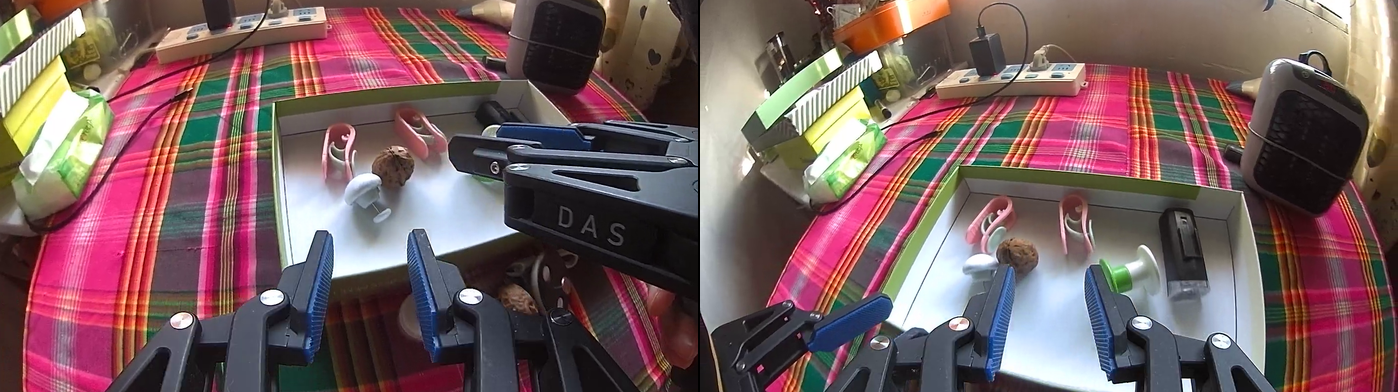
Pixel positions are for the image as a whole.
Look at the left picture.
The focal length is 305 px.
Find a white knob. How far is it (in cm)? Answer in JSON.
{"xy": [364, 191], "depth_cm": 18.3}
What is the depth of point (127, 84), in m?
0.320
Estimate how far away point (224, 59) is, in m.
0.354
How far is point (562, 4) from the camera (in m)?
0.243
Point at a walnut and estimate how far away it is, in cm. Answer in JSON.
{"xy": [393, 167], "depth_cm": 19.2}
